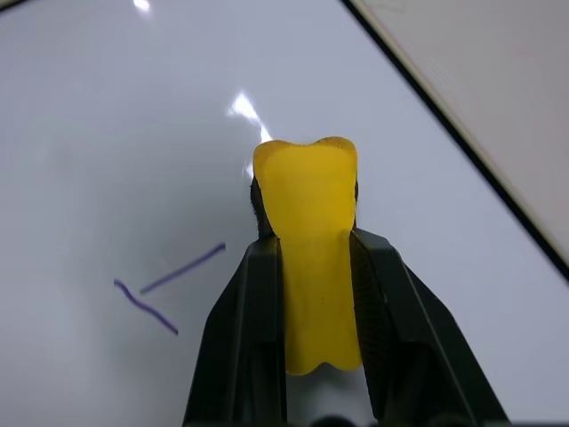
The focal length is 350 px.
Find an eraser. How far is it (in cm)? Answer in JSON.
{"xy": [307, 232], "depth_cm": 9.6}
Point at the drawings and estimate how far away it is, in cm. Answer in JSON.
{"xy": [184, 269], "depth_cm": 13.6}
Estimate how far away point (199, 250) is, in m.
0.138
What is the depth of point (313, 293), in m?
0.093
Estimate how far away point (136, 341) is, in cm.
13.0
